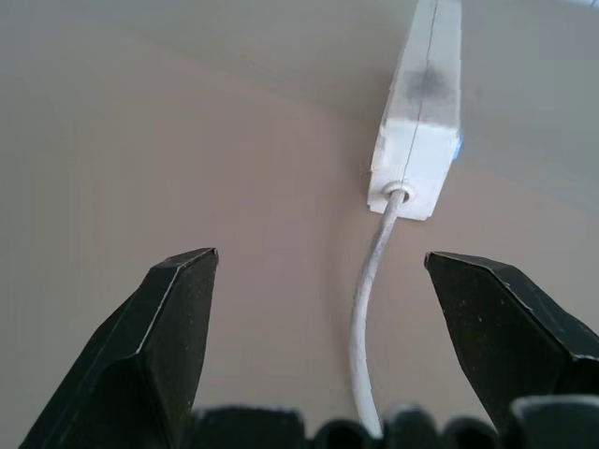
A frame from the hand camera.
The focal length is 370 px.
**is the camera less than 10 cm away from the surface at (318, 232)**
nope

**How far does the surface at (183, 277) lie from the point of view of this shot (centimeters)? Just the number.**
7.7

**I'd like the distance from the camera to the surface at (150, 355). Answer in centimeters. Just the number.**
6.0

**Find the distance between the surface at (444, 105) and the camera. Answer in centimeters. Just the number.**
17.3

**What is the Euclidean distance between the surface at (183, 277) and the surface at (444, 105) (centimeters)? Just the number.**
15.0

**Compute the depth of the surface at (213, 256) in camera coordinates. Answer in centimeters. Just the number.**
10.4

